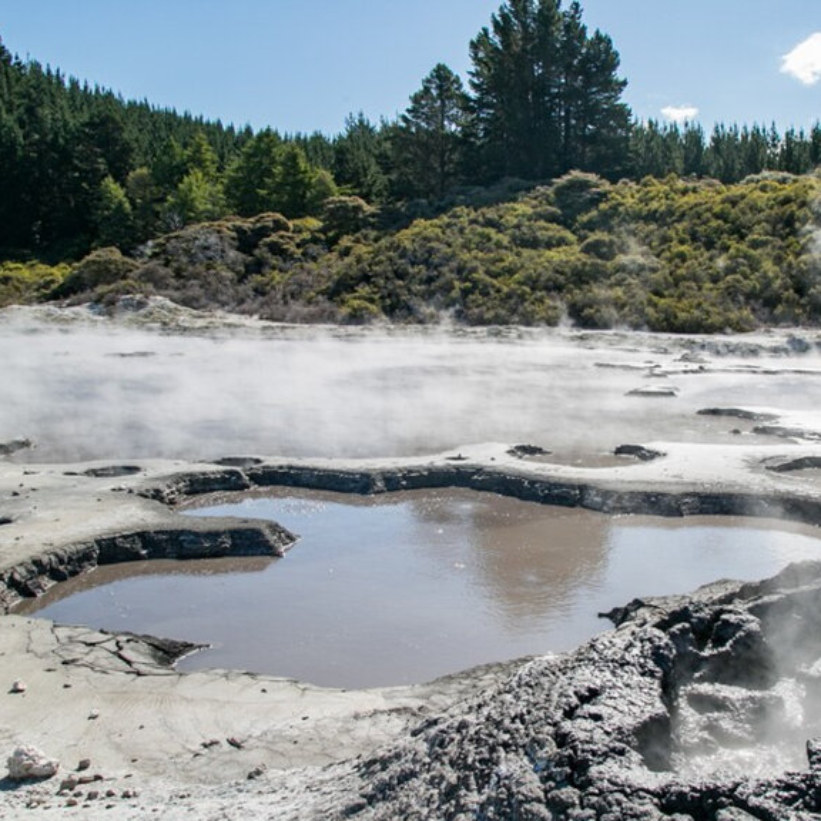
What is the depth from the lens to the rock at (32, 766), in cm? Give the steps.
Edge pixels: (5, 764), (59, 764)
Actual span across the view ≈ 29.8 cm
Span in the image = 59 − 5 = 54 px
Focal length ≈ 900 px
Depth = focal length × actual span / span in the image = 900 × 29.8 / 54 = 496.7 cm
